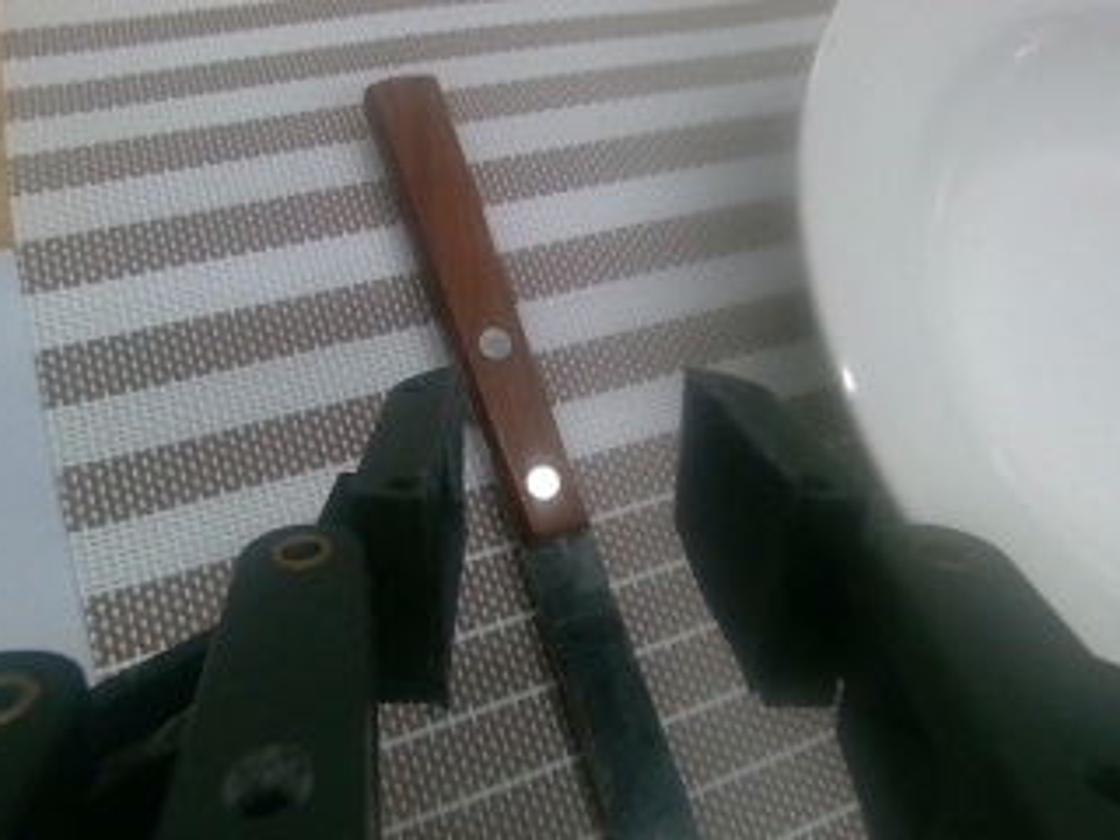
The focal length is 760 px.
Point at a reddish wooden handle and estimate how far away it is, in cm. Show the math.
Position in the image: (467, 295)
Edge pixels: (442, 318), (511, 293)
Size in pixels = sqrt((511 - 442)**2 + (318 - 293)**2) = 73 px
Real size ~ 1.4 cm
Depth = focal length * real size / size in pixels = 760 * 1.4 / 73 = 14.6 cm
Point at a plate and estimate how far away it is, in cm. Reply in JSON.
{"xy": [1055, 295], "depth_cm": 17.6}
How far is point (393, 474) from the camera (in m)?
0.080
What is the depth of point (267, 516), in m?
0.135
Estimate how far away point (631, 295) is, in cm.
16.1
